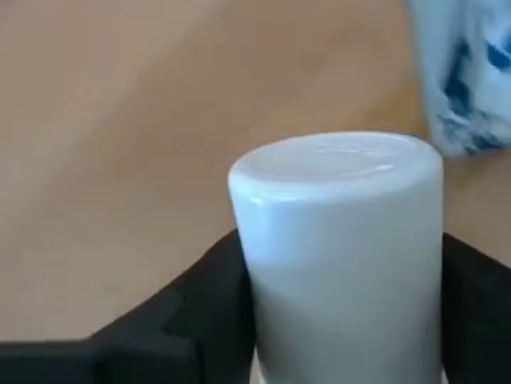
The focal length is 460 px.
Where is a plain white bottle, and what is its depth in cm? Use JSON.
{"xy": [338, 192], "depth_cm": 7.3}
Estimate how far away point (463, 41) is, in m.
0.113
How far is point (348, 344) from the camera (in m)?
0.080
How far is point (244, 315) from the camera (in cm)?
8.2
